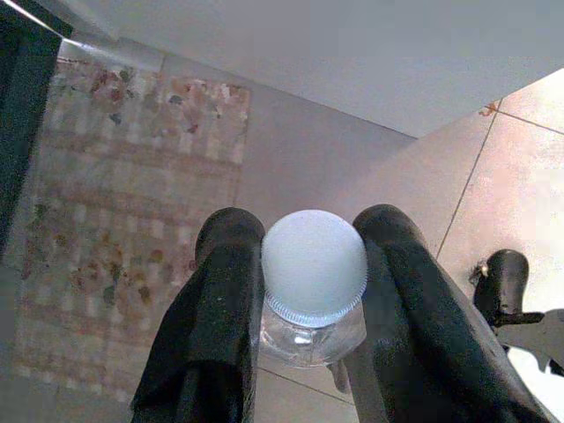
[request] What's the depth to the pale ribbed round cap located at [314, 269], in mm? Number only.
[reply] 83
[request] Quick one: depth of the spot at pixel [40, 346], in mm? Number only.
[reply] 724
[request] Which of the spot at pixel [82, 293] and the spot at pixel [366, 34] is at the greater distance from the camera?
[reply] spot at pixel [82, 293]
[request] How far apart are the spot at pixel [40, 346] and the pale ribbed round cap located at [314, 269] in real space, point to point, in mm? Number only.
[reply] 857
[request] What's the as-the-crow-flies distance from the spot at pixel [538, 150] to the spot at pixel [366, 34], in mm? Number only.
[reply] 485
[request] Please tell me the depth of the spot at pixel [244, 79] as seen from the camera. Use mm. Number only.
[reply] 641
